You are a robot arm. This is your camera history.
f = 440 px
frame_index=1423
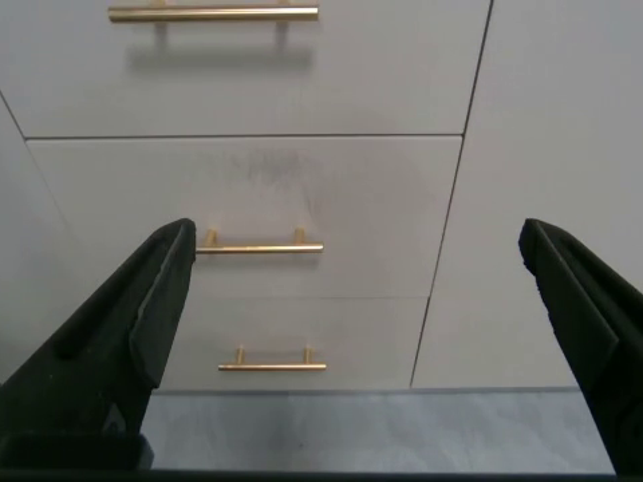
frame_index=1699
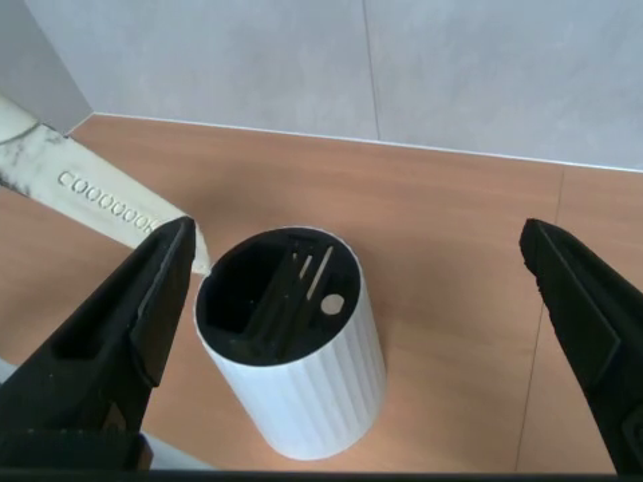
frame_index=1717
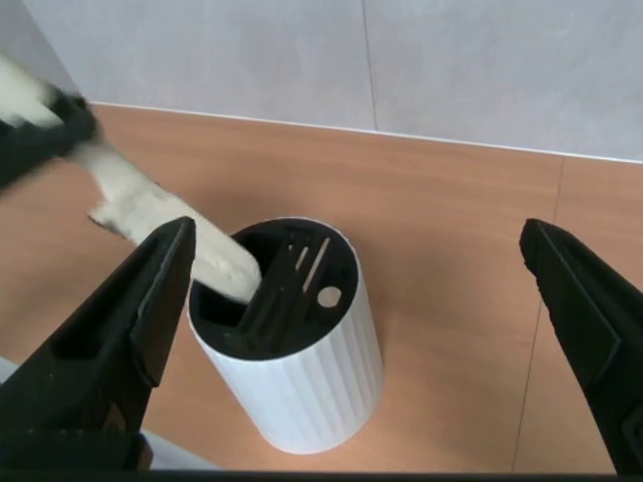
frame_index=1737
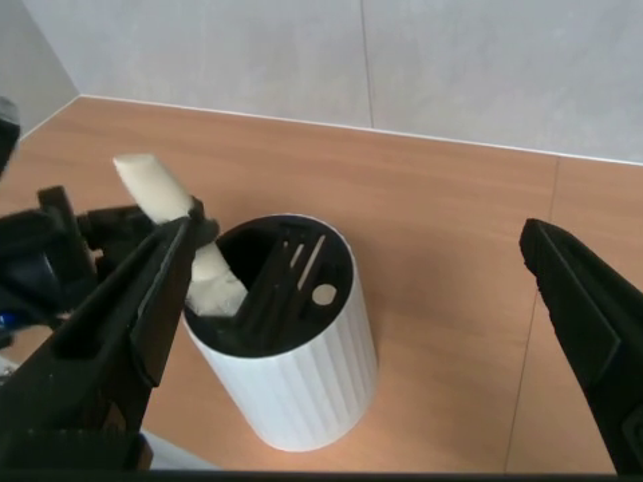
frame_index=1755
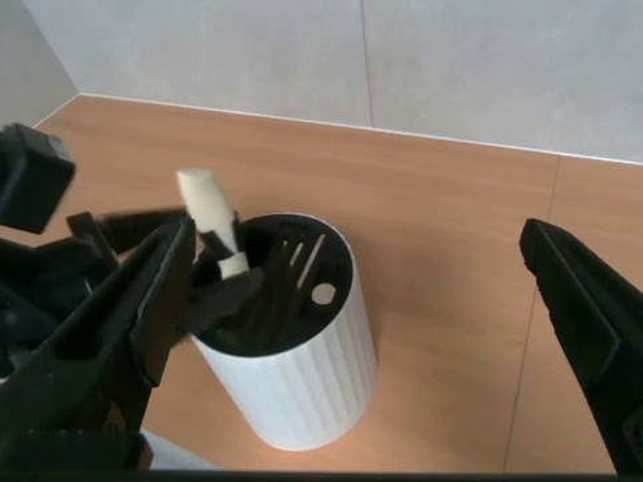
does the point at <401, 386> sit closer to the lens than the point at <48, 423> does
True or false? False.
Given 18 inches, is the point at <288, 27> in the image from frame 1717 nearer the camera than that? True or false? False.
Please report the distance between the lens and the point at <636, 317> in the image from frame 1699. About 3.3 inches.
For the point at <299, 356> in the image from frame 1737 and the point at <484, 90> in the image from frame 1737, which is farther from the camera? The point at <484, 90> in the image from frame 1737.
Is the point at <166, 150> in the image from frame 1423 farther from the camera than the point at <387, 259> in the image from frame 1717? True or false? False.
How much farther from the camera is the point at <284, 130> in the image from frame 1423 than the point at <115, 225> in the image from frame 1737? 3.7 inches.
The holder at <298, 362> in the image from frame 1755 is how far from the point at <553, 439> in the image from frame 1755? About 10.7 inches.
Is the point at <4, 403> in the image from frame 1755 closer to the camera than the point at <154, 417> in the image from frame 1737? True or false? True.
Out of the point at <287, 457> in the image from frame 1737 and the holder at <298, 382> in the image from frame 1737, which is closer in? The holder at <298, 382> in the image from frame 1737.
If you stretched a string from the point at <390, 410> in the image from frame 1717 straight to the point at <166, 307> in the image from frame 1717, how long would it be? About 16.1 inches.
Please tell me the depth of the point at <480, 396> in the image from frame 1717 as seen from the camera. About 17.6 inches.
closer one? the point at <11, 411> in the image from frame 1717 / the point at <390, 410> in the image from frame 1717 The point at <11, 411> in the image from frame 1717.
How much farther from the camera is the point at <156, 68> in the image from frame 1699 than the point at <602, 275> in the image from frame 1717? 32.5 inches.
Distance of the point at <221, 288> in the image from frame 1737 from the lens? About 13.5 inches.
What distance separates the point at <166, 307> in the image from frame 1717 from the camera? About 3.8 inches.
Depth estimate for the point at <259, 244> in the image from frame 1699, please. About 15.8 inches.
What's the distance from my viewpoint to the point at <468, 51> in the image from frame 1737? About 24.0 inches.
